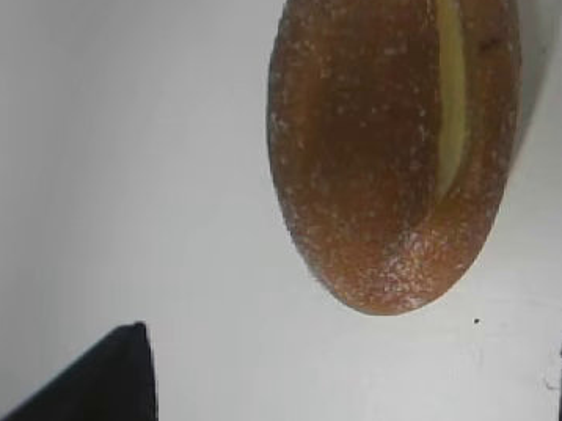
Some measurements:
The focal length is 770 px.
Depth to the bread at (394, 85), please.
171 mm
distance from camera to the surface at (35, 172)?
279 mm
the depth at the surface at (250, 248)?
255 mm
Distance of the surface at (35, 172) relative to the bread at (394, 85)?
155 mm
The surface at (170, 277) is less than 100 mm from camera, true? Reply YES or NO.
NO
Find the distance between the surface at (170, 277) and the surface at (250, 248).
31 mm
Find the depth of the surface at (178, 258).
264 mm
